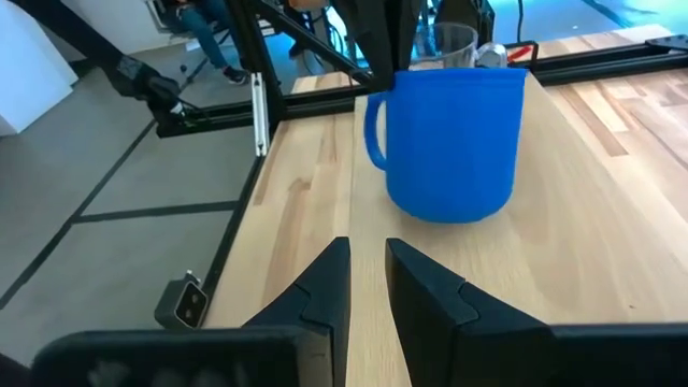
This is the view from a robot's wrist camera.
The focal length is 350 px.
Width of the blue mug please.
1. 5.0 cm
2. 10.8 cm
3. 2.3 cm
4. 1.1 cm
2
